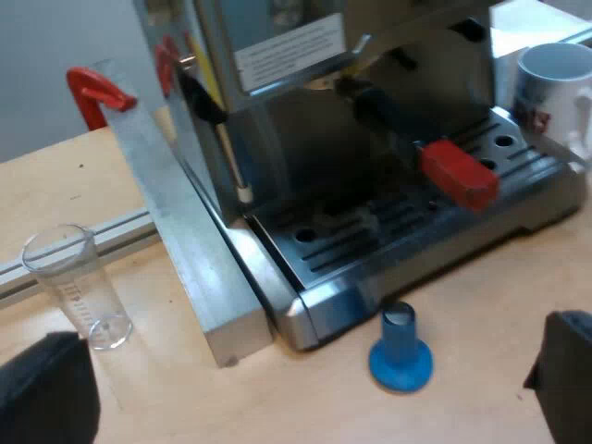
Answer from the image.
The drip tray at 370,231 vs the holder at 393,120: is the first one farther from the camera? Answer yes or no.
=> Yes.
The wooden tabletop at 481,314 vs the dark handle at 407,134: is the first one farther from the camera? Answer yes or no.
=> Yes.
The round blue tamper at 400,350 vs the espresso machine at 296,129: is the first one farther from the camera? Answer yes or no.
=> No.
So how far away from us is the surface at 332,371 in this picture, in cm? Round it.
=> 46 cm.
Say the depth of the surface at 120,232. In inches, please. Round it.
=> I'd say 23 in.
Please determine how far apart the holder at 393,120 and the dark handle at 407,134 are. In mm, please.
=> approx 18 mm
